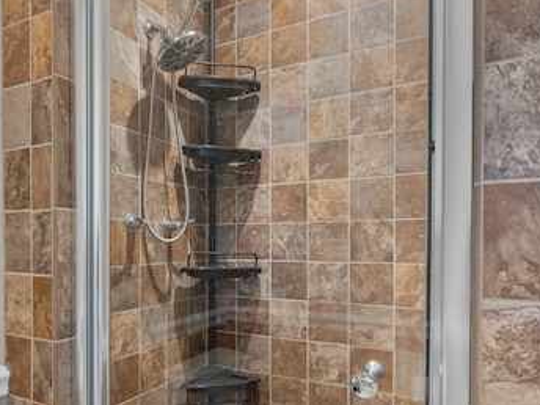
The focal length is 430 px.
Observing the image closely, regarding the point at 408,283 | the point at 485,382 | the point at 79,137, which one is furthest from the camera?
the point at 79,137

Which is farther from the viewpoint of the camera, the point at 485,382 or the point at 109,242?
the point at 109,242

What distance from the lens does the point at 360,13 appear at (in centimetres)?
110

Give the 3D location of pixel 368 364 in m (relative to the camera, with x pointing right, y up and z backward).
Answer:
(0.23, -0.40, -1.05)

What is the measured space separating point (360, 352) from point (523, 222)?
53 centimetres

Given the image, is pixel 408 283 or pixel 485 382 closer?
pixel 485 382

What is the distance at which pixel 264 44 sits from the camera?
46.6 inches

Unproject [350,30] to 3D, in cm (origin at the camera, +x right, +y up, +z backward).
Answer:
(18, 40, -112)

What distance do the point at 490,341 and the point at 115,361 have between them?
2.95ft

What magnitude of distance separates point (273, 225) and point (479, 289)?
22.1 inches

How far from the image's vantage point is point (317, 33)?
115cm

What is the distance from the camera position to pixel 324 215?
1165 millimetres

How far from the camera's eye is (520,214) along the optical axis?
0.70 meters

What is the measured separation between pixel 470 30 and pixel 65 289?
103cm

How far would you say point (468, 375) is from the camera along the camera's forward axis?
0.72 meters

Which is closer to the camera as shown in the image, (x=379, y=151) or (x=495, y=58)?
(x=495, y=58)

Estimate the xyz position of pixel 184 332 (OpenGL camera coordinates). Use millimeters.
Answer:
(-247, -370, -1167)

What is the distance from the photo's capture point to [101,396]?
1073 millimetres

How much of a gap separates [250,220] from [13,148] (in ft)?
2.19

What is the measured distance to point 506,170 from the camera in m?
0.71

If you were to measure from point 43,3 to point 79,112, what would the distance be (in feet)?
0.90

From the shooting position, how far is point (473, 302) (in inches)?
28.6

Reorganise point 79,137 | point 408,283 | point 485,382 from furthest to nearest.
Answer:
point 79,137 → point 408,283 → point 485,382
